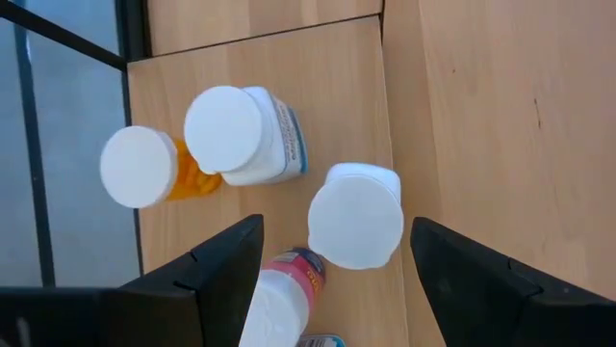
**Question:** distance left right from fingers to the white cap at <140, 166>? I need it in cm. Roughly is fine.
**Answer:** 10 centimetres left.

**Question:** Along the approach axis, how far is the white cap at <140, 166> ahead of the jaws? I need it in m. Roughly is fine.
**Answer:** 0.07 metres.

